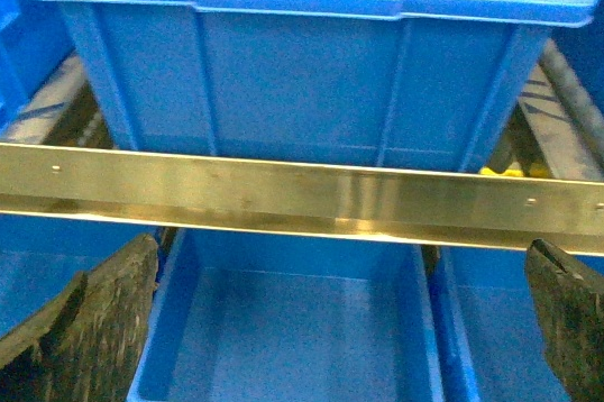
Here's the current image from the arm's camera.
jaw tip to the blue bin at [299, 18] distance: 201 millimetres
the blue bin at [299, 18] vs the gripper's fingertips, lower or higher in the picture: higher
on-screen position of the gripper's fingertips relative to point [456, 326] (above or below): above
